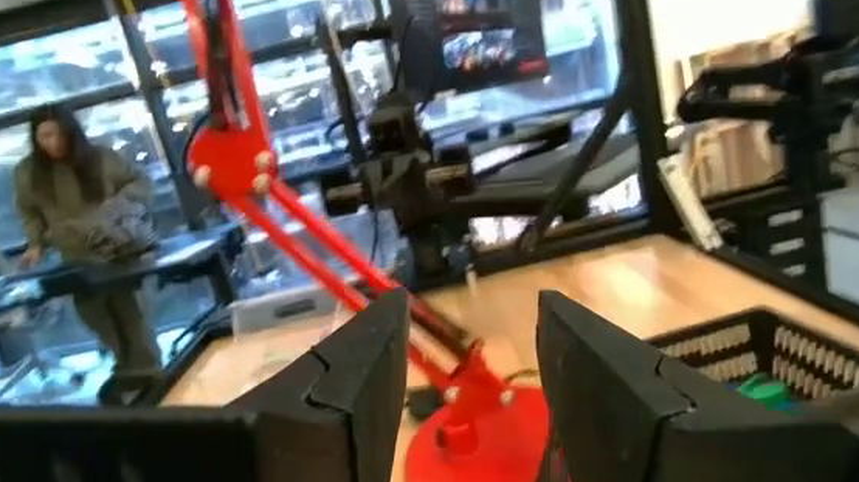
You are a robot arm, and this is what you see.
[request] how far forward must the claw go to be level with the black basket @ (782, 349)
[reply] 22.2 cm.
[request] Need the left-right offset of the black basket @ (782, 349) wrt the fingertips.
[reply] Right by 25.8 cm.
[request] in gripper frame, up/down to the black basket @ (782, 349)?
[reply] Down by 16.1 cm.
